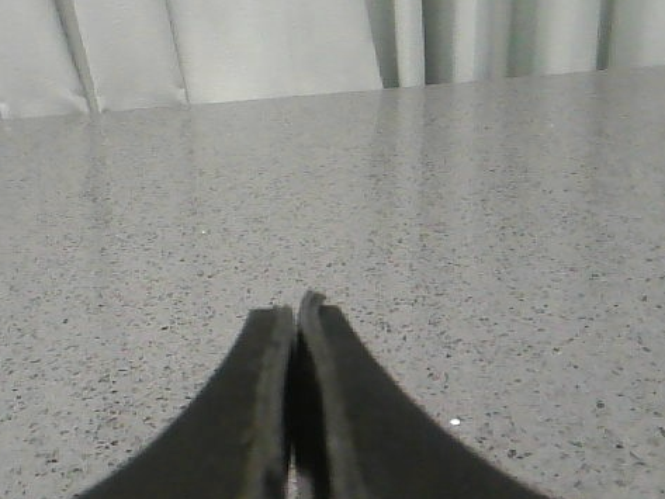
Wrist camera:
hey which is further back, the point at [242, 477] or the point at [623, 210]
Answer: The point at [623, 210]
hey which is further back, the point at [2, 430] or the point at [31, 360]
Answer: The point at [31, 360]
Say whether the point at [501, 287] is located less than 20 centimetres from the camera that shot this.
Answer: No
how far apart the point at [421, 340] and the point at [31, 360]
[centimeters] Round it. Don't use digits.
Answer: Sixteen centimetres
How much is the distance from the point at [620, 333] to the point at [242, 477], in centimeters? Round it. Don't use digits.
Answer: Twenty-five centimetres
